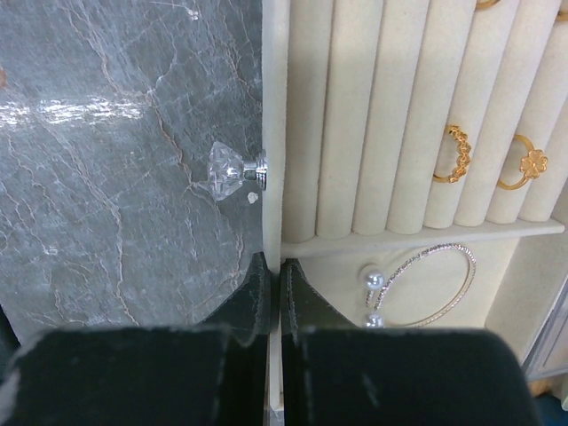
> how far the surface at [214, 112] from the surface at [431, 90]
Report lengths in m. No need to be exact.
0.11
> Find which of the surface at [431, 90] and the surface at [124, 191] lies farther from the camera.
surface at [124, 191]
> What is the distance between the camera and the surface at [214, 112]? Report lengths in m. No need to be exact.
0.18
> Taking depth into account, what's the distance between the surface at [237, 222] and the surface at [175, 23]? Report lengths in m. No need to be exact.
0.11
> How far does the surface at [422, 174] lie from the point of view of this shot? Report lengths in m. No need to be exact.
0.17
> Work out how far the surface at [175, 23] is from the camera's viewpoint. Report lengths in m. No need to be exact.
0.16
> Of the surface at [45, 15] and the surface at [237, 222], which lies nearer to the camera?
surface at [45, 15]
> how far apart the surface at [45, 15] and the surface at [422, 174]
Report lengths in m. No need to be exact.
0.18
